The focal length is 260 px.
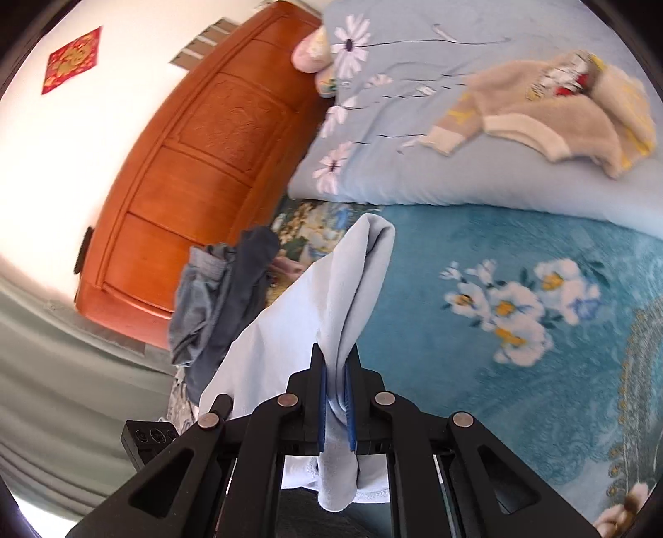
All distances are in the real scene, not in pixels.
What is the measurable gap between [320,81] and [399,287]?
101.3 centimetres

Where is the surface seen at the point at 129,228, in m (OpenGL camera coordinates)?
(-0.699, 0.196, -0.663)

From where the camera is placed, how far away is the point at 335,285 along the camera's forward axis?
0.109m

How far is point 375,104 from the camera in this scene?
20.37 inches

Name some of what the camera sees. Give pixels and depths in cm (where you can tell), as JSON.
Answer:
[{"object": "pale blue garment", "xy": [332, 298]}, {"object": "teal blanket", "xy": [477, 364], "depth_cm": 27.8}, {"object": "red wall hanging", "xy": [71, 59]}]

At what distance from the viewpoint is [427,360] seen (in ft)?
1.104

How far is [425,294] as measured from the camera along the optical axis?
1.237ft

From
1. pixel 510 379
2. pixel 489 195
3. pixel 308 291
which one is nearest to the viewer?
pixel 308 291

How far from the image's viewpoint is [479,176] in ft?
1.022

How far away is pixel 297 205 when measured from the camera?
79.7 cm

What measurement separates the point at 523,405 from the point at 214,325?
50.1cm

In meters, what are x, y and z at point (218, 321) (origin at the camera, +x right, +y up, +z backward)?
(-0.209, -0.069, -0.442)

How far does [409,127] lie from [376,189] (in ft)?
0.558

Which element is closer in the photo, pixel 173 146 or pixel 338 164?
pixel 338 164

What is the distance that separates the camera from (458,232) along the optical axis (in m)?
0.363

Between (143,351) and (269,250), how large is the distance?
0.849 m

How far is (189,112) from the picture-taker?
678 mm

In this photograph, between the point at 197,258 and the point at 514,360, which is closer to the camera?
the point at 514,360
